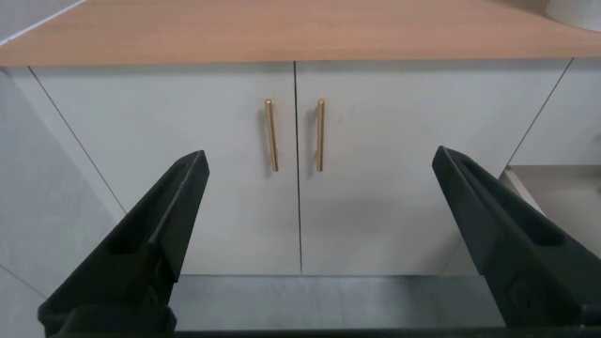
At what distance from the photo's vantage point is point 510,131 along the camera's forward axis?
500mm

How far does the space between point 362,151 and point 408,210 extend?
0.677 ft

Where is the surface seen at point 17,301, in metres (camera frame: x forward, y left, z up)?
(0.462, 0.434, -0.198)

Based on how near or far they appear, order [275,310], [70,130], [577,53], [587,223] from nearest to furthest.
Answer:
[577,53] < [70,130] < [587,223] < [275,310]

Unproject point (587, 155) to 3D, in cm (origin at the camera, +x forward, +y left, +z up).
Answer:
(54.3, -51.9, 3.2)

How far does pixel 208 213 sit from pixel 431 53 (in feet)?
1.634

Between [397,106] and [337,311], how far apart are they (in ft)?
2.109

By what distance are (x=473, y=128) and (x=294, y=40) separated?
32.1 centimetres

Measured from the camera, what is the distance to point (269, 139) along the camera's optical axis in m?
0.488

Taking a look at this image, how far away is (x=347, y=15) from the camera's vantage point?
483 mm

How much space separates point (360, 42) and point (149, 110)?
322 mm

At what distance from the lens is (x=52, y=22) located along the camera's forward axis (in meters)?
0.454

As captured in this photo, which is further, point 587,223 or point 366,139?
point 587,223

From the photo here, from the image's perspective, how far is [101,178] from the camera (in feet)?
1.860

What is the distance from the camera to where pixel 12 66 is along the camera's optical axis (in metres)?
0.402

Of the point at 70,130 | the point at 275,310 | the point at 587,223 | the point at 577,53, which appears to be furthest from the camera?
the point at 275,310

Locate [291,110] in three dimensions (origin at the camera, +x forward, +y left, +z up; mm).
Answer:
(460, 13, 95)

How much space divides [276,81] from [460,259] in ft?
2.235

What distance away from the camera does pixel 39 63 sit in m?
0.406

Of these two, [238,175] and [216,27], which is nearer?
[216,27]

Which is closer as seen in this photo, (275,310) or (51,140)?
(51,140)

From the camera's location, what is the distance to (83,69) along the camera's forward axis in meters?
0.417

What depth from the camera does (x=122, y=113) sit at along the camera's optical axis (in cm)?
46.4
